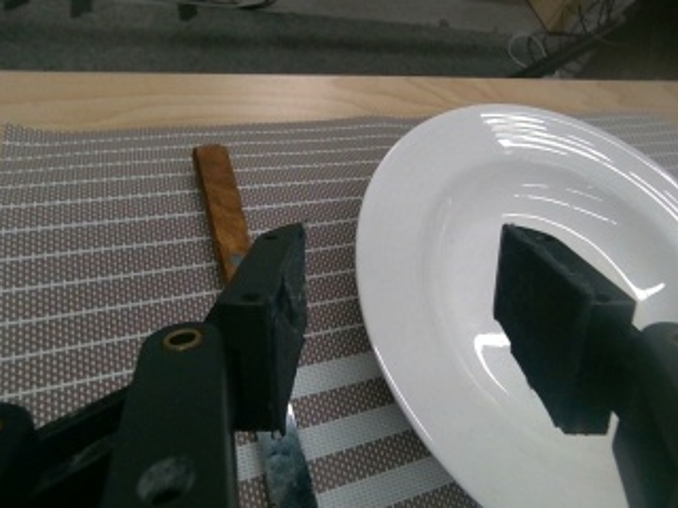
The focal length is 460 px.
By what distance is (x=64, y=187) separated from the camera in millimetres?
202

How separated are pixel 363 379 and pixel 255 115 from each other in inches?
6.57

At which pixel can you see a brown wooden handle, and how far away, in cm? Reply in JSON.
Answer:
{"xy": [223, 206], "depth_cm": 19.9}

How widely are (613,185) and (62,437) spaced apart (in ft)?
0.853

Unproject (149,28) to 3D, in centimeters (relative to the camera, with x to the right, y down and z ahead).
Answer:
(-50.1, -59.7, 123.0)

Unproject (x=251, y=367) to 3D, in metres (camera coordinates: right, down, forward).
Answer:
(-0.014, 0.019, 0.076)

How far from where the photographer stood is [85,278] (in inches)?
7.14

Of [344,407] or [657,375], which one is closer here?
[657,375]

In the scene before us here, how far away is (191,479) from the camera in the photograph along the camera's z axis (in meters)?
0.049

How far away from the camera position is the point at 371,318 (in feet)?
0.531

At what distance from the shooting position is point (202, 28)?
128.0 centimetres

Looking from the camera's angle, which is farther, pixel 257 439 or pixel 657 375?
pixel 257 439

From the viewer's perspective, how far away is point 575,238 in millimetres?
239

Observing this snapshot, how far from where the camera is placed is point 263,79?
0.938 feet

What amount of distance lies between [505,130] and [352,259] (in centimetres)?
10.4

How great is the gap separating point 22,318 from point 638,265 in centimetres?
27.9

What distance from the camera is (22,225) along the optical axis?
0.611 feet
